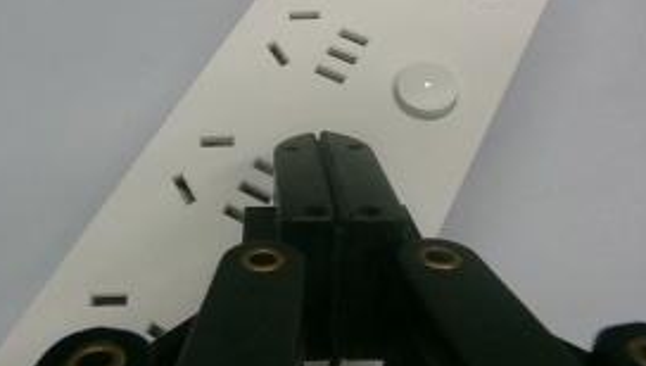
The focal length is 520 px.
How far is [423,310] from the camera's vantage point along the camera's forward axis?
66mm

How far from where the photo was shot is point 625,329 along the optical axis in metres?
0.06

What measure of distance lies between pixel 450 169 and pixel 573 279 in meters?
0.05

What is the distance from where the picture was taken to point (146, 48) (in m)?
0.17

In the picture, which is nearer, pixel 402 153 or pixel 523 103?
pixel 402 153

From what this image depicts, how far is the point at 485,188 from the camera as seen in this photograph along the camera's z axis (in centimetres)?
15.1

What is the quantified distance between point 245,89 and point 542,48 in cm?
10.3

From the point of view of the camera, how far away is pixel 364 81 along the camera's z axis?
128 mm

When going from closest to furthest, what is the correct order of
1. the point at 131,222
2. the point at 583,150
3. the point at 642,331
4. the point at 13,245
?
the point at 642,331 < the point at 131,222 < the point at 13,245 < the point at 583,150

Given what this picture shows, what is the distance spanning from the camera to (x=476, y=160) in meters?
0.15

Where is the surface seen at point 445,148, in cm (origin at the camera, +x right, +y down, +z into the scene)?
(2.8, -0.8, 12.1)

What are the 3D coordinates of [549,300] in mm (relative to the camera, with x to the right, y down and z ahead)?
(59, 31, 138)

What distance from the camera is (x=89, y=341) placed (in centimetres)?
6.0

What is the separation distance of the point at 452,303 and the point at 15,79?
15.7cm

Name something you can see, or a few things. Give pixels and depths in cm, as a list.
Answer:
- power strip [302,98]: 12.5 cm

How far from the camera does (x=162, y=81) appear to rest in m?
0.16

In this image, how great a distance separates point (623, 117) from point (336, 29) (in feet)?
0.31

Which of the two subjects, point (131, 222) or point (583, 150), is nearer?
point (131, 222)
